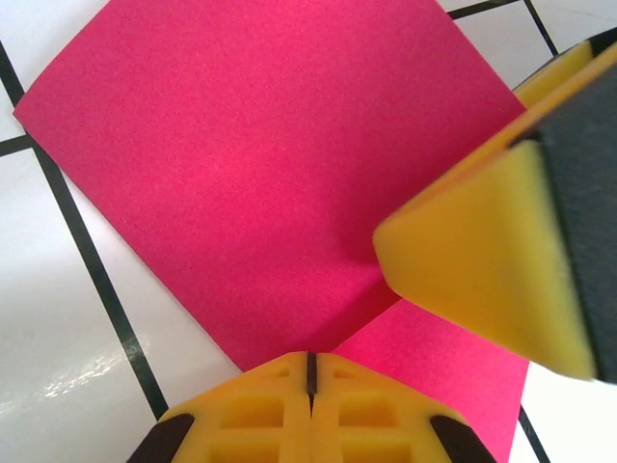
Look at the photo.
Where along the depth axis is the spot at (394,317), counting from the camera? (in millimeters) About 112 millimeters
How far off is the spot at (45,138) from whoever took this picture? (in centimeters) About 10.3 centimeters
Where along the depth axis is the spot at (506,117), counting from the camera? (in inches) About 4.2 inches
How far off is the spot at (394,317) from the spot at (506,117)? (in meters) About 0.065 meters
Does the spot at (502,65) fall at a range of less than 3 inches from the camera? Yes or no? No
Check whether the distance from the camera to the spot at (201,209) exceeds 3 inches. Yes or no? Yes
